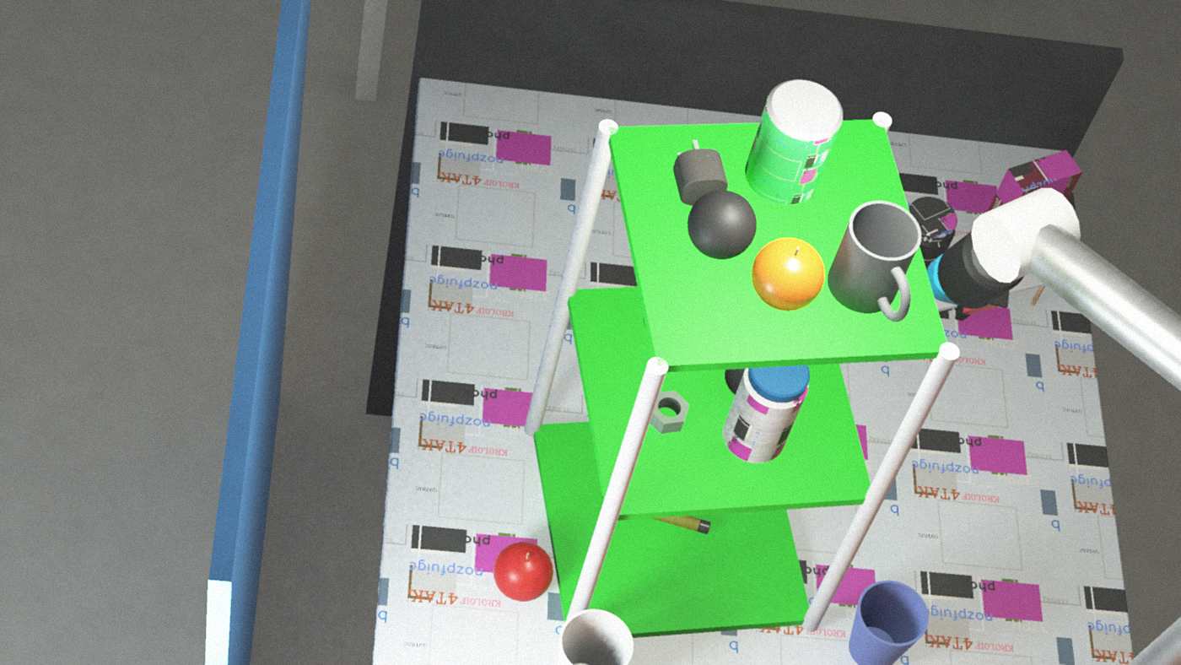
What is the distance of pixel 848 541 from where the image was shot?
96.73 inches

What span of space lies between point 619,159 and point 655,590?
60.1 centimetres

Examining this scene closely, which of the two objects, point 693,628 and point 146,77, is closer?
point 693,628

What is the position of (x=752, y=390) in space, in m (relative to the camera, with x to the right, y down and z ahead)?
(0.164, 0.058, 2.304)

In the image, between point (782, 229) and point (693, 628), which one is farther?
point (693, 628)

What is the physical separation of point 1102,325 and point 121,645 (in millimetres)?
1763

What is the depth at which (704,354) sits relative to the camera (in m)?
2.119

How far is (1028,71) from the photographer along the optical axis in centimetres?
297.0

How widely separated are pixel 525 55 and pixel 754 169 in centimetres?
81.2

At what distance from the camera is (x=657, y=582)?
2618 millimetres

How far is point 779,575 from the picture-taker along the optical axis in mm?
2647

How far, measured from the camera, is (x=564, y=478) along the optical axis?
2677 millimetres

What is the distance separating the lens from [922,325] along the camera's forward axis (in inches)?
85.69

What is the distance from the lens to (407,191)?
3202 mm

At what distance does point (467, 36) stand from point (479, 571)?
0.733 meters

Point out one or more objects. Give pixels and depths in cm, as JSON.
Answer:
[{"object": "can", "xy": [793, 142], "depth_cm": 215.0}, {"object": "cup", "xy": [887, 623], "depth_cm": 262.6}]

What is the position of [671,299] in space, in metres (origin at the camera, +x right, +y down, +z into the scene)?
(0.077, -0.031, 2.148)

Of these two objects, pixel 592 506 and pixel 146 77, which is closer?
pixel 592 506
